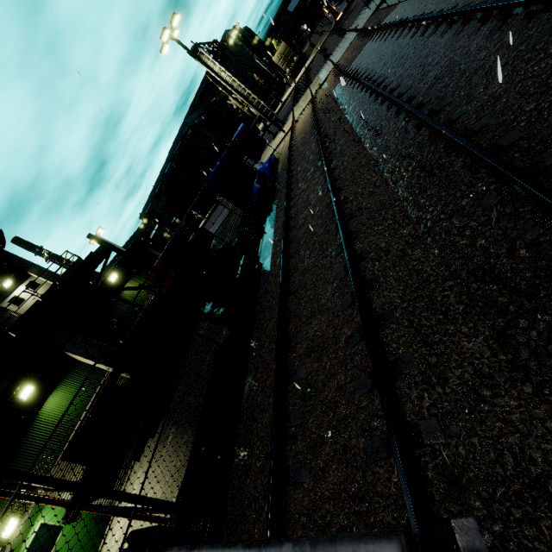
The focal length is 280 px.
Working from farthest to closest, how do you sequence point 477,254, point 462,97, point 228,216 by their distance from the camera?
point 228,216
point 462,97
point 477,254

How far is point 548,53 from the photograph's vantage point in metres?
3.90

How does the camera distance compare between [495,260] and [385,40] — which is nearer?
[495,260]

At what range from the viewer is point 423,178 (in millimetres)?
4883

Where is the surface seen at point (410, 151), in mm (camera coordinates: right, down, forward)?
(2722, -2529, 5602)

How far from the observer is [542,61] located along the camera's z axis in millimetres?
3936

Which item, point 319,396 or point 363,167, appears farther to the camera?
point 363,167

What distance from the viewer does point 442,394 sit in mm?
2838

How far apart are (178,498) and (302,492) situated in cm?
379

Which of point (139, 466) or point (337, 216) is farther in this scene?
point (139, 466)

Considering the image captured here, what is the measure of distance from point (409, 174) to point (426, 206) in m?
1.13

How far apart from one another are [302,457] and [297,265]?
4407 mm

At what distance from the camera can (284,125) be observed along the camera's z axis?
78.7 feet

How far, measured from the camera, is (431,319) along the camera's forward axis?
11.1 ft

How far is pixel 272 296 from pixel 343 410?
4.39m

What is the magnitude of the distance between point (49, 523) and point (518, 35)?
1724 cm

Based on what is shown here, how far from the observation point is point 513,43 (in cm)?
464

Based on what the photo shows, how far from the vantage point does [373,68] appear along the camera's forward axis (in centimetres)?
1053

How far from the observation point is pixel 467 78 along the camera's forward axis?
523 centimetres

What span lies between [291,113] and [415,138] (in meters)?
21.9

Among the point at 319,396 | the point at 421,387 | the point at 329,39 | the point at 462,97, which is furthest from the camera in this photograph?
the point at 329,39

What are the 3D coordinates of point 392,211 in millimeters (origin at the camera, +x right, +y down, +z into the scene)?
(2187, -1211, 5203)

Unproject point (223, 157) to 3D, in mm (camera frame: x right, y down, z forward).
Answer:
(-2560, -5818, 13539)
